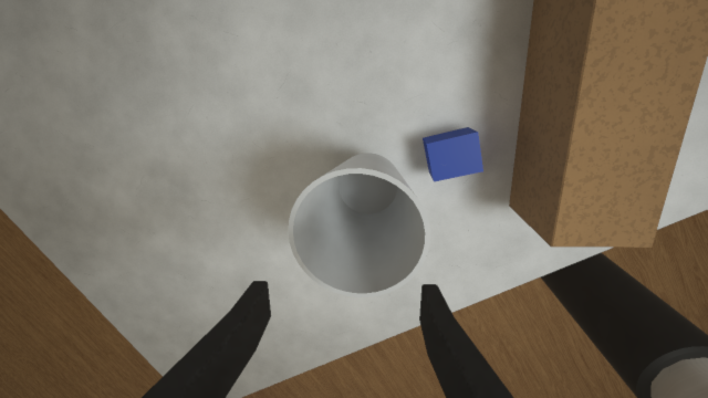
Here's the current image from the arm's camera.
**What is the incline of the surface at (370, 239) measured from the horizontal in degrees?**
83

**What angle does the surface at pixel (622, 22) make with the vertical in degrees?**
90

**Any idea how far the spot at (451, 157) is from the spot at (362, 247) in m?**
0.096

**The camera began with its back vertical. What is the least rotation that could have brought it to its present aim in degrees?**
70

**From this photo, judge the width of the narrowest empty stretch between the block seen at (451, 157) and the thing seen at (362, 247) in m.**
0.021

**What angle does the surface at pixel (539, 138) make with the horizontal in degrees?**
90

